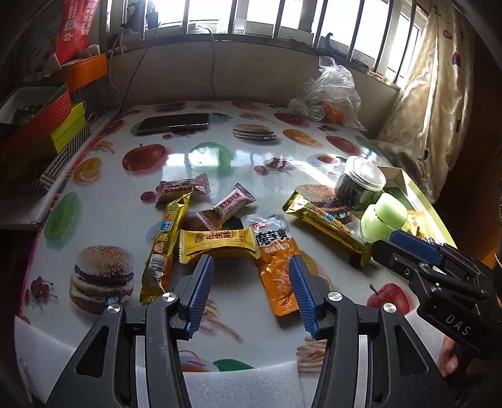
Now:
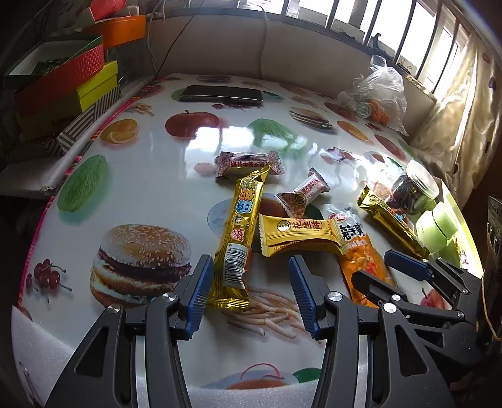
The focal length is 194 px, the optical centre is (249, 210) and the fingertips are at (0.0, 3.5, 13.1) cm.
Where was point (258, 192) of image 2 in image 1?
[179, 212]
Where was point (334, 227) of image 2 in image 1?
[249, 235]
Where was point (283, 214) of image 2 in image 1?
[202, 228]
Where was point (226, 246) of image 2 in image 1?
[151, 256]
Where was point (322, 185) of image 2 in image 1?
[244, 198]
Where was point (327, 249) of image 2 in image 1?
[241, 255]
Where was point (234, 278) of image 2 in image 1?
[154, 280]
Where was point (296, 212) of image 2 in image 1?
[215, 225]
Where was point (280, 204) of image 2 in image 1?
[201, 220]
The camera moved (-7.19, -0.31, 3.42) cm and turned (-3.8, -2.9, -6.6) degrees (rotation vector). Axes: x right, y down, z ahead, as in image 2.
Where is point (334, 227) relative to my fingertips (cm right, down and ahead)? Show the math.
In image 1: (249, 235)
Lens distortion: too large to triangulate
Depth ~ 16.9 cm
Right of the camera ~ 8.0 cm
Down from the camera ~ 1.6 cm
Offset = (right, down, depth) - fingertips = (8.0, 1.6, 16.9) - (0.0, 3.5, 13.1) = (8.0, -1.9, 3.8) cm
Is that point where the fingertips would close? no
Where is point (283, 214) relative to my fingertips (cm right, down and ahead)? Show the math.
In image 1: (202, 228)
Lens distortion: small
Without the rotation = (202, 228) rotated by (3.8, 2.9, 6.6) degrees = (211, 210)
Parallax in x = 211 - 283 = -72 px
Pixels from centre = 211 - 249 = -38 px
Depth = (focal length * move right - pixels from centre * move ahead) / parallax = (194 * (-7.19) - (-38) * 3.42) / (-72) = (-1394.86 - (-129.96)) / (-72) = -1264.9 / (-72) = 17.6 cm
Right of the camera = (x - centre x) * depth / focal length = (283 - 249) * 17.6 / 194 = 3.1 cm
Down from the camera = (y - centre y) * depth / focal length = (214 - 210) * 17.6 / 194 = 0.4 cm
Offset = (right, down, depth) - fingertips = (3.1, 0.4, 17.6) - (0.0, 3.5, 13.1) = (3.1, -3.1, 4.5) cm
Is that point where the fingertips would close? no
